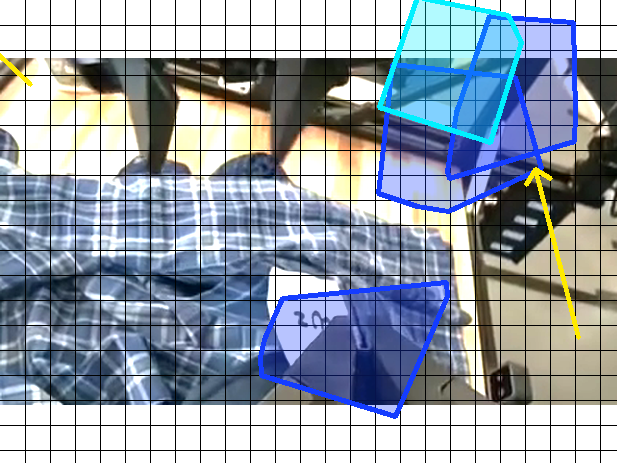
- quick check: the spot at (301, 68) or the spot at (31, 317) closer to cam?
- The spot at (301, 68).
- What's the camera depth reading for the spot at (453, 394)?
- 6.7 cm.
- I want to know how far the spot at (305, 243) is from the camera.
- 52.4 cm.
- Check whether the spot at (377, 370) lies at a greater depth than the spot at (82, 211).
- Nope.
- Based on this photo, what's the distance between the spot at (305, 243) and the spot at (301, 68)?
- 31.0 cm.
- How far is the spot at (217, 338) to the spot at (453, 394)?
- 42.7 cm.
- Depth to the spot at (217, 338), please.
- 47.0 cm.
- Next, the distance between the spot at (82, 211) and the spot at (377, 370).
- 52.1 cm.
